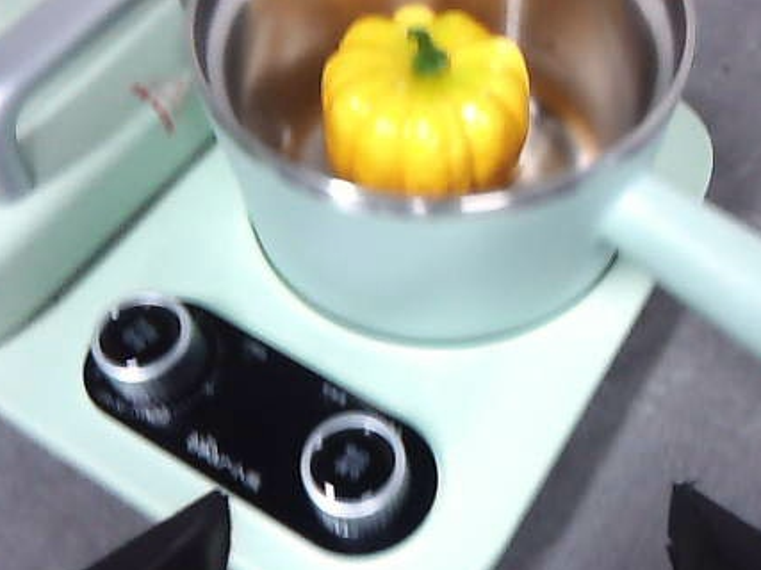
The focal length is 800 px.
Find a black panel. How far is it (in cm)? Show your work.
Location: (246, 440)
Opposite edges: (97, 331), (423, 520)
Apparent size = sqrt((423 - 97)^2 + (520 - 331)^2) = 377 px
Real size: about 12.5 cm
Depth = focal length * real size / apparent size = 800 * 12.5 / 377 = 26.5 cm
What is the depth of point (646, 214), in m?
0.242
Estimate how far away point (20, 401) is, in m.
0.279
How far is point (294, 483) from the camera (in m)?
0.265
